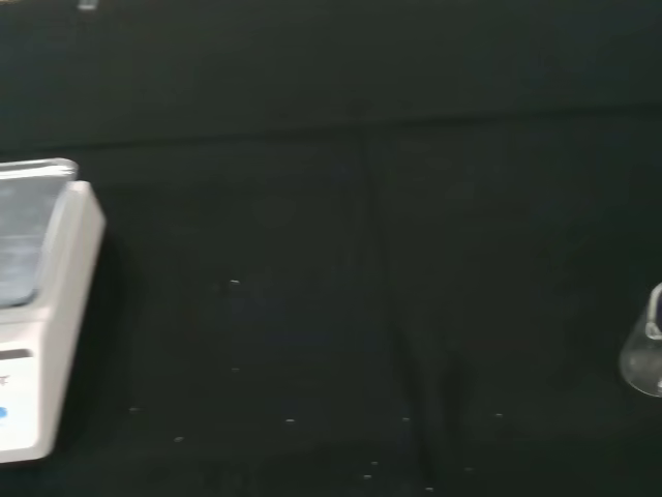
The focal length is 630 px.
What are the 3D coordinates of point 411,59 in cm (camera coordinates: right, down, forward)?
(9.4, -23.2, 77.4)

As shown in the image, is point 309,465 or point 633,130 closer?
point 309,465

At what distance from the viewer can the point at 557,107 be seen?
0.705 metres

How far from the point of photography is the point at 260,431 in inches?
18.15

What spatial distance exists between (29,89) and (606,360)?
0.679m

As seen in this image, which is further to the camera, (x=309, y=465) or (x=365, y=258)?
(x=365, y=258)

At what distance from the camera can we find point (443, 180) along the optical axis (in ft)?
2.072

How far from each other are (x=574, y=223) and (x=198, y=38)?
0.518 meters

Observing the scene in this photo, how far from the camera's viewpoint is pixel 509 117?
695 mm

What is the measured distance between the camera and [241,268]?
1.843ft

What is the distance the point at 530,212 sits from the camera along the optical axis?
600 millimetres

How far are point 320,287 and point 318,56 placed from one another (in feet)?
1.183

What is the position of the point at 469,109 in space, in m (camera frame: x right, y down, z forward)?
(0.150, -0.156, 0.706)

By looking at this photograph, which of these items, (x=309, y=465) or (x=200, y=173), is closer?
(x=309, y=465)

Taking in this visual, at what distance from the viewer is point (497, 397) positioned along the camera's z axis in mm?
475

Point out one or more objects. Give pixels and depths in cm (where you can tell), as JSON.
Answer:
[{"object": "beaker", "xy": [648, 349]}, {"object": "scale", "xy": [41, 311], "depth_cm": 45.7}]

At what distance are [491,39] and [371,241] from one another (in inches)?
14.73

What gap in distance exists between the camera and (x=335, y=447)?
451 mm
